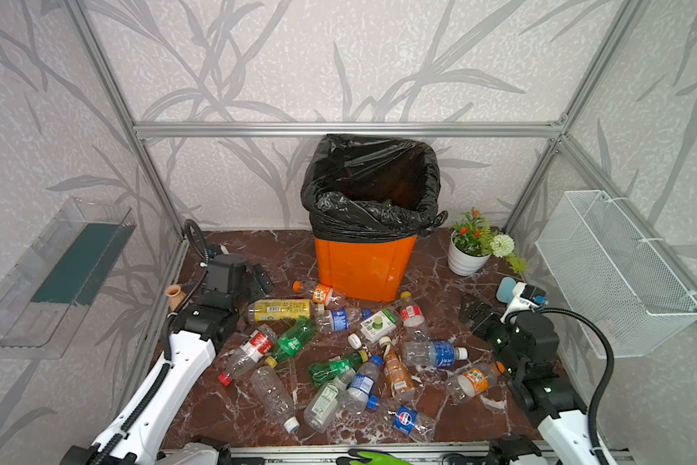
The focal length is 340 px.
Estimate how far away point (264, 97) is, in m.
0.912
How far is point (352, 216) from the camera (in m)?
0.748
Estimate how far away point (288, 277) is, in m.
1.102
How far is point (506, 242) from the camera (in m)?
0.956
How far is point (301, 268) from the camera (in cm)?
112.9
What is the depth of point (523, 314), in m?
0.596
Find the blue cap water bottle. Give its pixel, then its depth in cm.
(356, 396), 81.8 cm
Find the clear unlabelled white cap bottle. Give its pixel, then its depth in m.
(272, 392), 0.816 m
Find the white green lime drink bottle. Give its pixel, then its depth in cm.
(383, 321), 95.6 cm
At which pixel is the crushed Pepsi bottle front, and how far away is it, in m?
(411, 423), 0.773 m
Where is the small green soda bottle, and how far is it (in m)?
(317, 373), 0.837 m
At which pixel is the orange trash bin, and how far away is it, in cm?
(362, 271), 105.9 cm
